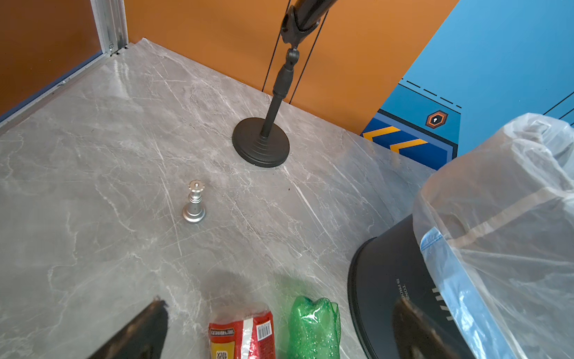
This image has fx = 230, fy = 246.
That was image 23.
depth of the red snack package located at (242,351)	0.21 meters
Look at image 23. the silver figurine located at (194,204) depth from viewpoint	0.30 meters
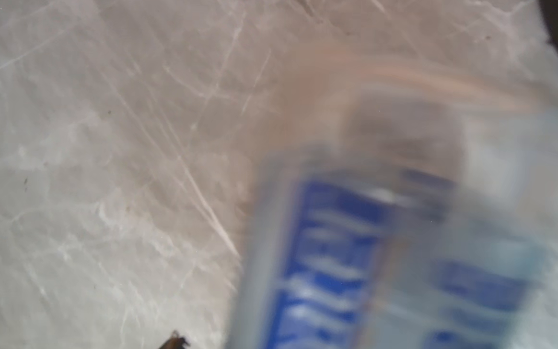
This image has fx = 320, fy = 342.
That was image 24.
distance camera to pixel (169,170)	0.14 meters
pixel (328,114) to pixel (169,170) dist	0.07 meters
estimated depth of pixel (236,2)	0.12 meters
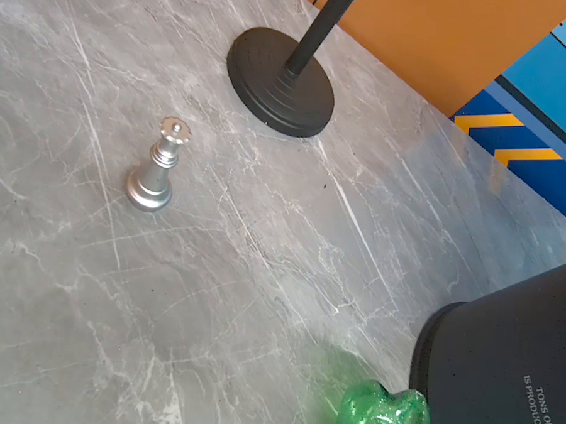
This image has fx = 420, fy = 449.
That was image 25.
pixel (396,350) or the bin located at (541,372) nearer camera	the bin located at (541,372)
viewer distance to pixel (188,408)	0.24 meters
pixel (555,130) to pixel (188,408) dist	0.59 meters
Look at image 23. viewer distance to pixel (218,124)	0.45 meters
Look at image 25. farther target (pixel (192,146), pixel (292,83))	pixel (292,83)
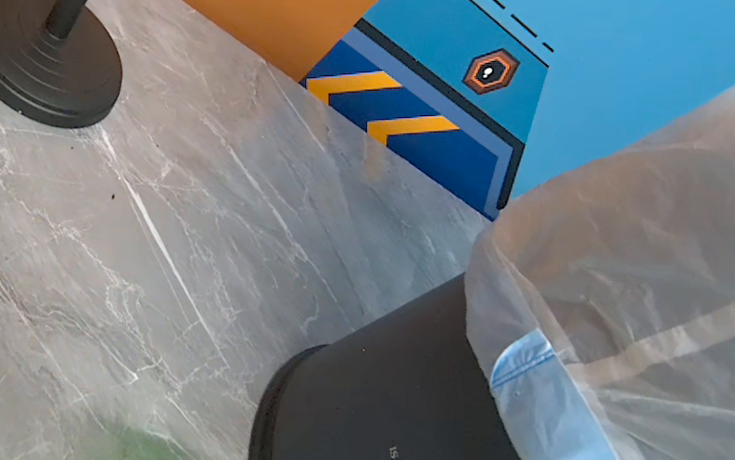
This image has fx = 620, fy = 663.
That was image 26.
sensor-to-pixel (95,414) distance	0.29 meters
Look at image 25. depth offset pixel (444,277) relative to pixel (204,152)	0.09 meters
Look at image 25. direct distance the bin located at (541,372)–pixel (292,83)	0.30 meters
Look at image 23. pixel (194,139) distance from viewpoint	0.41 meters
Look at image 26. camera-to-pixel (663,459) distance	0.23 meters
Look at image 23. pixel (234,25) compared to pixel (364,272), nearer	pixel (364,272)
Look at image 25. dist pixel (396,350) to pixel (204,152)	0.22 meters
